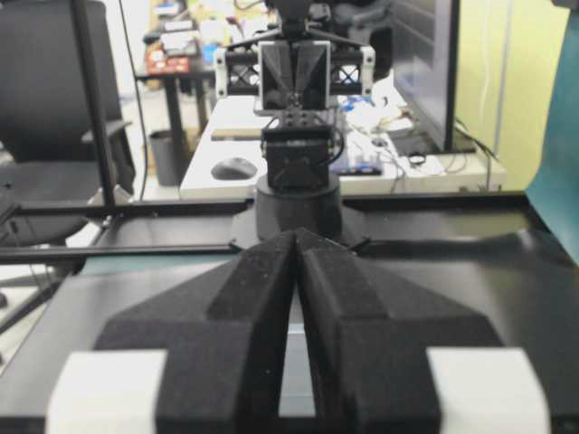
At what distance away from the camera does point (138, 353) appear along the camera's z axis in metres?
0.078

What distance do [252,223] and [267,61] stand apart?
0.951 ft

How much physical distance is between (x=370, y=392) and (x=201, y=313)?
0.027 metres

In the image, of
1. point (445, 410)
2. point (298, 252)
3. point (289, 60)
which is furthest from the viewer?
point (289, 60)

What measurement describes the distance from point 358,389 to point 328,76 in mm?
508

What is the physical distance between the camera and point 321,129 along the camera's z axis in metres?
0.637

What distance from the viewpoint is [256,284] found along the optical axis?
0.101 meters

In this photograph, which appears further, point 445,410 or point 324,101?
point 324,101

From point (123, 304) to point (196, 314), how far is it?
0.597m

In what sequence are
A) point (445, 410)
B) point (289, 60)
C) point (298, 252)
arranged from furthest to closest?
point (289, 60) > point (298, 252) > point (445, 410)

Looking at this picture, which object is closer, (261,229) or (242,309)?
(242,309)

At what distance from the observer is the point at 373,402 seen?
0.075m

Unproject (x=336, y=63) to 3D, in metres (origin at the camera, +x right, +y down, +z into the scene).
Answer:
(0.048, -0.155, 0.563)

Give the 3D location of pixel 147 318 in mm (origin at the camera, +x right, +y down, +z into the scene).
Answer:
(-19, 13, 82)

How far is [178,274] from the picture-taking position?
27.01 inches

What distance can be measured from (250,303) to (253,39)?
50.9 cm

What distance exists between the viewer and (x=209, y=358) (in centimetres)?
7.8

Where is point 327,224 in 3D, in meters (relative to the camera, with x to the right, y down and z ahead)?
(0.050, -0.001, 0.700)

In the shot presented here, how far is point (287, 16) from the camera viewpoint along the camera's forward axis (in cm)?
53.2

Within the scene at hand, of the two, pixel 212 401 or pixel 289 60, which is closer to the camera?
pixel 212 401

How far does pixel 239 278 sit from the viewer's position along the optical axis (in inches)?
4.10

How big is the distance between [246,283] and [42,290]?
1999 mm

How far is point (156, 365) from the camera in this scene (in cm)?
7.8
